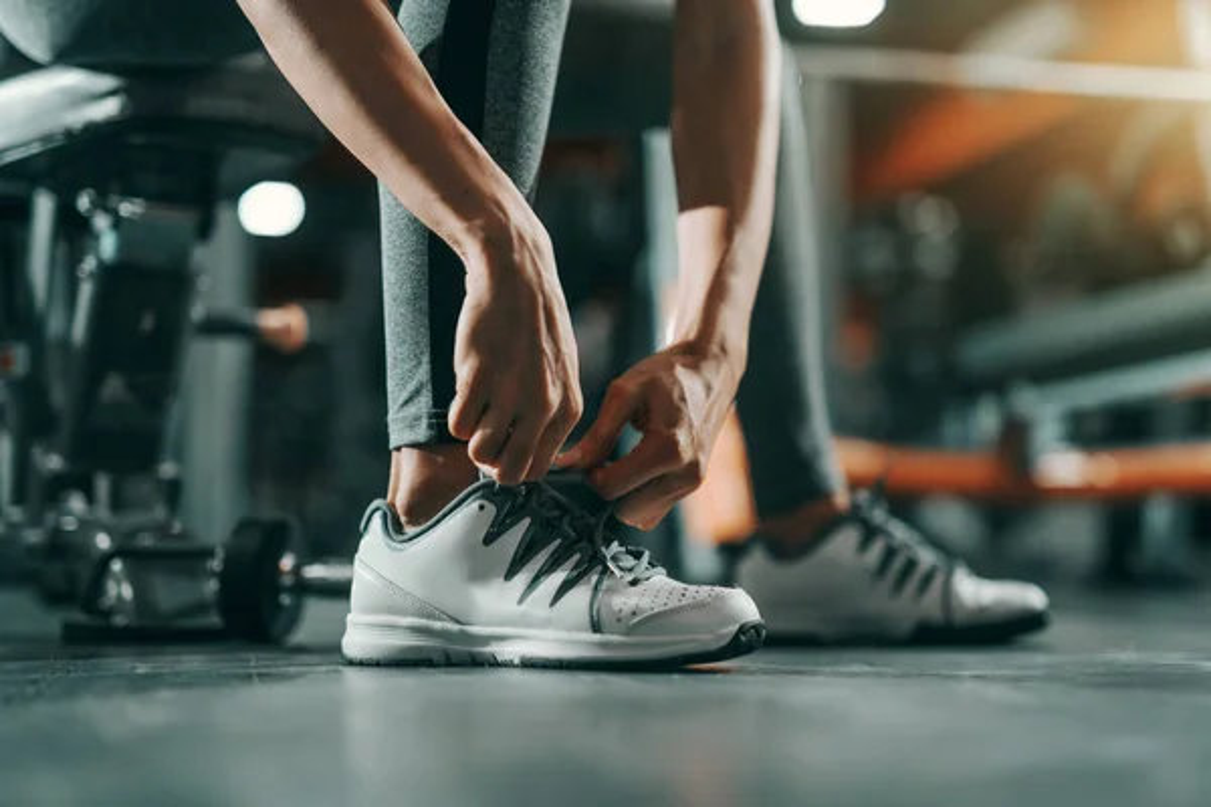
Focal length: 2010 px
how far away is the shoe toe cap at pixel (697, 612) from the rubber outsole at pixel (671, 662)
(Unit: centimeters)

About 3.8 centimeters

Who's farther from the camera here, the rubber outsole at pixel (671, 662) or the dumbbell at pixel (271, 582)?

The dumbbell

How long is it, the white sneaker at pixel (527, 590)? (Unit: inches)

About 10.9 inches

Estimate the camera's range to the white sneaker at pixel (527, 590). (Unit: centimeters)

About 136.0 centimeters

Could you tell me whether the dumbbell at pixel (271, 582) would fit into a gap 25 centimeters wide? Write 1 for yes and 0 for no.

1

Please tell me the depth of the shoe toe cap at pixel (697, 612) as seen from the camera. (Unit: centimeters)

About 135.2 centimeters

